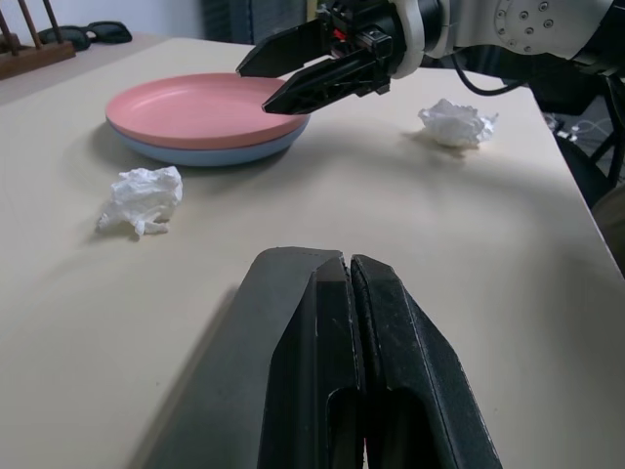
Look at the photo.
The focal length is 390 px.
1. distance camera the spot at pixel (356, 145)
(Unit: metres)
The camera is 0.376 metres from the spot at pixel (356, 145).
2. What's the distance to the spot at pixel (348, 326) from the camera position (metres)?
0.065 metres or so.
3. Would you say the spot at pixel (310, 149) or the spot at pixel (221, 396) is farther from the camera?
Looks like the spot at pixel (310, 149).
4. What's the depth of the spot at pixel (237, 367) in this frame (metres)?
That's 0.144 metres.
5. Work out how far the spot at pixel (356, 145) is from the spot at pixel (348, 326). (Unit: metres)
It's about 0.331 metres.
